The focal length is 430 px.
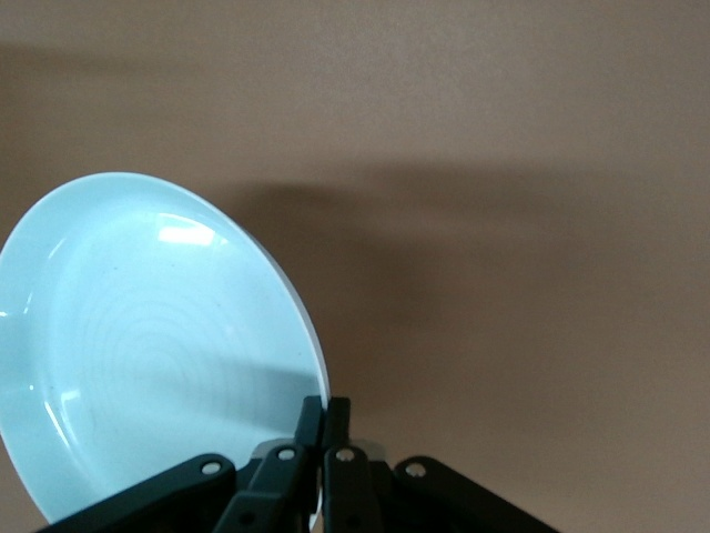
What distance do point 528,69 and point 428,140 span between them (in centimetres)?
7.4

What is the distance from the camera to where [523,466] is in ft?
1.193

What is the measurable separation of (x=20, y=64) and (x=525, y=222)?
0.382m

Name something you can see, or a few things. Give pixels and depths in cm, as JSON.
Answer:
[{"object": "brown table", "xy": [531, 133], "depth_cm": 28.0}, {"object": "plate", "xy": [144, 345], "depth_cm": 19.4}]

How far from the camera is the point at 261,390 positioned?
0.179m

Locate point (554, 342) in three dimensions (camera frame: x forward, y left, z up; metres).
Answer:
(0.324, -0.149, -0.056)

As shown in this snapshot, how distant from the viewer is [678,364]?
0.316 metres

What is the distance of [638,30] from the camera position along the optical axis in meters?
0.253

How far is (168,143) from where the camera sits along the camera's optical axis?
0.315m

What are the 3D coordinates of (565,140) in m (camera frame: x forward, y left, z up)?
(0.278, -0.135, 0.083)

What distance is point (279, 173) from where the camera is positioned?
0.311 m

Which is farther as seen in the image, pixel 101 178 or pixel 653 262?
pixel 653 262

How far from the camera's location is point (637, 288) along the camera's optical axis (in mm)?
302

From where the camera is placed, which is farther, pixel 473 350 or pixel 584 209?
pixel 473 350

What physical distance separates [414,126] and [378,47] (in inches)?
2.14

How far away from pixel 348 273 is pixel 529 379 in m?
0.165

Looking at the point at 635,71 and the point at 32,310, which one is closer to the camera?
the point at 32,310

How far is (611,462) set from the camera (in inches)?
13.79
